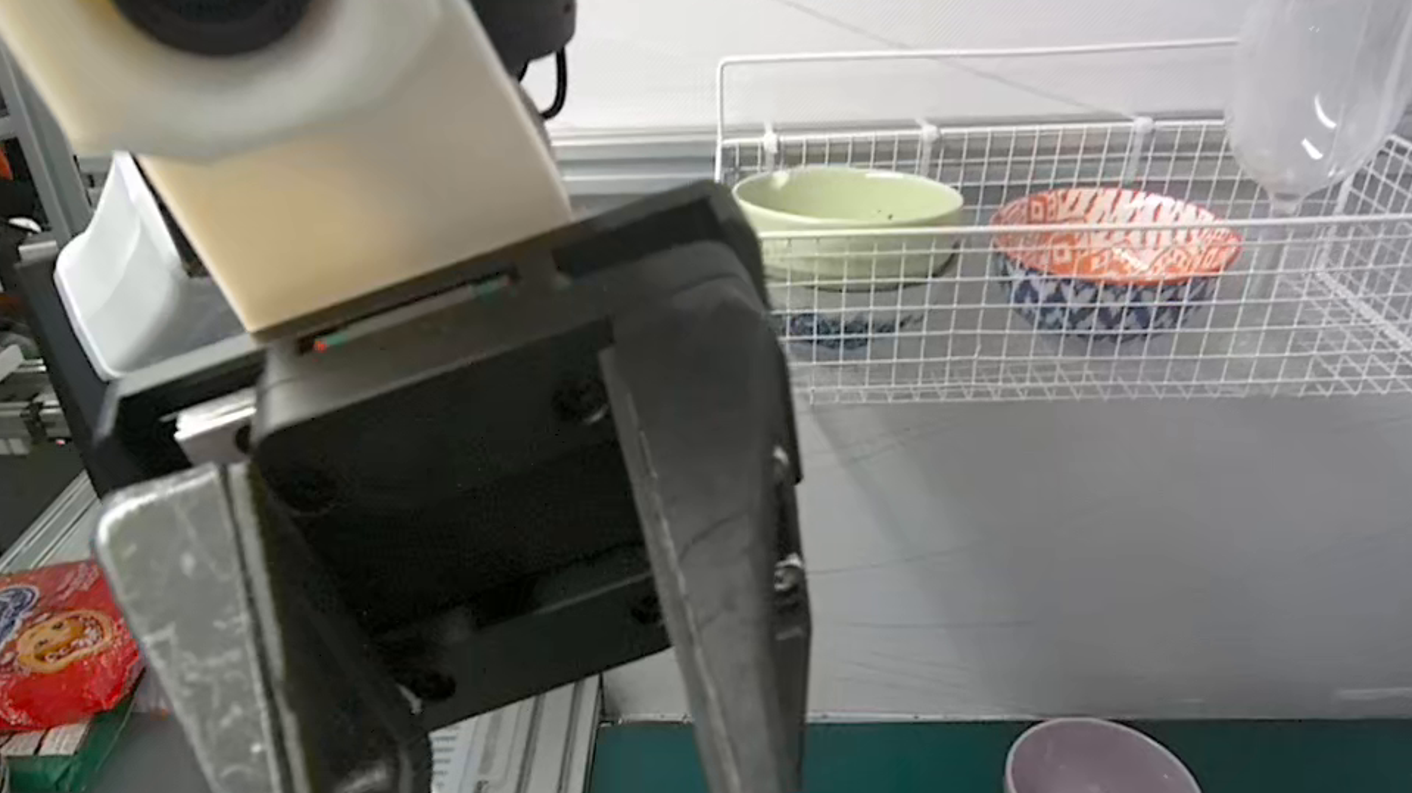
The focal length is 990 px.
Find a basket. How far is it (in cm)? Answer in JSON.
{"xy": [1122, 271], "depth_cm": 51.1}
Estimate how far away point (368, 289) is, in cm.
15.5
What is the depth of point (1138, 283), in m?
0.49
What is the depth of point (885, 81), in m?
0.59
